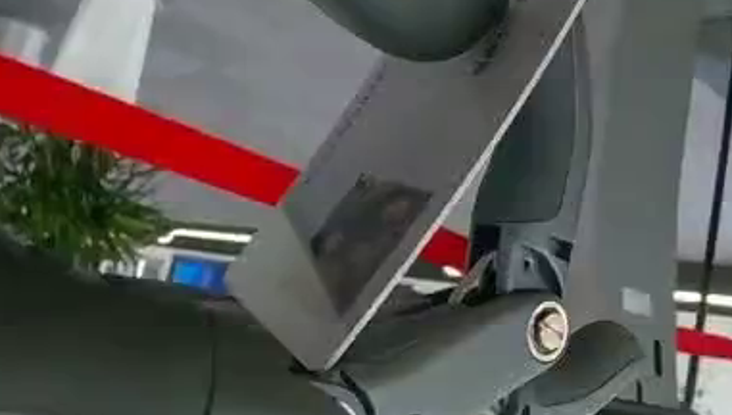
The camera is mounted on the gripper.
Prompt: Compared to pixel (95, 127), how much farther from the lens is pixel (638, 400) in cm? Round it. Write numbers in words.
Response: twenty-three centimetres

Prompt: What's the range from the camera to pixel (619, 196) in cm? Round it. Write numbers in words.
Response: one hundred seven centimetres

Prompt: how far is pixel (95, 127) from pixel (633, 223) in real life
Give it in cm. Round it. Write numbers in words.
Response: sixty-eight centimetres

Prompt: Taking depth into account, what's the distance between pixel (619, 196) and pixel (638, 400) in cm? Round it. Write numbers in words.
Response: twenty-six centimetres

Prompt: If I'm looking through this camera, how far away is pixel (633, 223) in cm? Round it. Write numbers in words.
Response: one hundred eight centimetres

